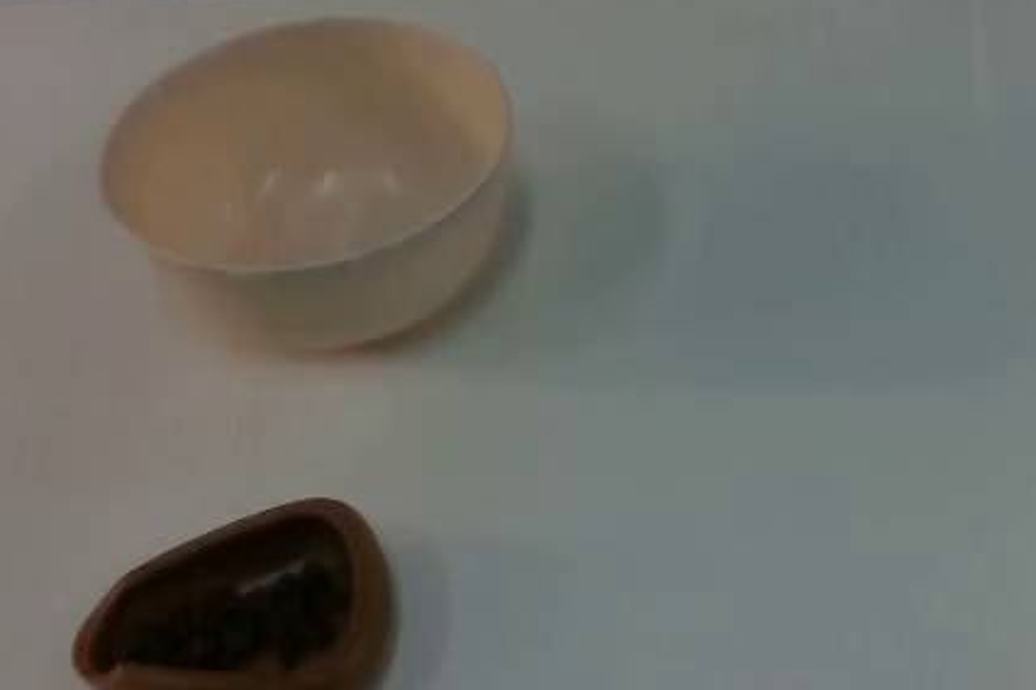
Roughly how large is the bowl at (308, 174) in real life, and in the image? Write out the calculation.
Physical size ≈ 14.1 cm
Opposite edges: (101, 184), (505, 184)
Size in the image = 505 − 101 = 404 px
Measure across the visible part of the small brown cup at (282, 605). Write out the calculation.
Physical size ≈ 9.1 cm
Opposite edges: (98, 605), (388, 605)
Size in the image = 388 − 98 = 290 px
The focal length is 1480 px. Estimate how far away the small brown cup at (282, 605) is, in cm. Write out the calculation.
Depth = focal length × physical size ÷ size in the image = 1480 × 9.1 ÷ 290 = 46.4 cm
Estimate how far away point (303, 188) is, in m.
0.603
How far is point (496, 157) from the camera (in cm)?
52.9
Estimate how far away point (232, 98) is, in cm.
57.7
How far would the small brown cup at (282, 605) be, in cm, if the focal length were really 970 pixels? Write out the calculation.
Depth = focal length × physical size ÷ size in the image = 970 × 9.1 ÷ 290 = 30.4 cm
